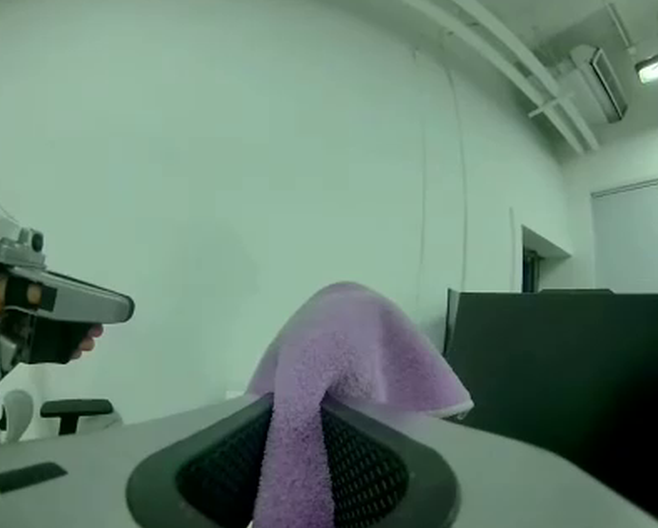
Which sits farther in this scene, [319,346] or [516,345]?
[516,345]

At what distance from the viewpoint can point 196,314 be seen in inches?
31.42

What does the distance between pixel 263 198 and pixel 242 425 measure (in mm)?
933

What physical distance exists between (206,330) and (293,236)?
47.6 cm

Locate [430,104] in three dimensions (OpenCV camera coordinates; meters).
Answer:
(0.628, -0.956, 1.353)

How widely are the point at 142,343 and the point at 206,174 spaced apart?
658 mm

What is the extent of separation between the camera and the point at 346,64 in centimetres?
114.1

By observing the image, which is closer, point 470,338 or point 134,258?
point 470,338

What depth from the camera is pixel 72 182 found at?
628 mm

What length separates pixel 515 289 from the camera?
1.501 m

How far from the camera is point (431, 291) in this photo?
122.3 centimetres

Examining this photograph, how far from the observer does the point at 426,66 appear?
1.404 m

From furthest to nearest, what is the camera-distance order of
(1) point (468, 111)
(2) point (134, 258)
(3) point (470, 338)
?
(1) point (468, 111) → (2) point (134, 258) → (3) point (470, 338)

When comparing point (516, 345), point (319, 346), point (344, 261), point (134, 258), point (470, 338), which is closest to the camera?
point (319, 346)

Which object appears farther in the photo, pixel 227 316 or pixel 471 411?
pixel 227 316

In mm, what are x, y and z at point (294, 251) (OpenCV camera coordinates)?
(-131, -49, 960)

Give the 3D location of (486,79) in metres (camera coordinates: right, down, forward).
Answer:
(1.376, -1.549, 1.720)

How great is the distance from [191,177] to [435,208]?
3.772 feet

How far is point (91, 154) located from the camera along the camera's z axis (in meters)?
0.659

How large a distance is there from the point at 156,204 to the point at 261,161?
43.3 centimetres

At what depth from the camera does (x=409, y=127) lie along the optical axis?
1.260 m

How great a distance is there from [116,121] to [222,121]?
1.426 feet

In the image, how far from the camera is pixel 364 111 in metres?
1.152
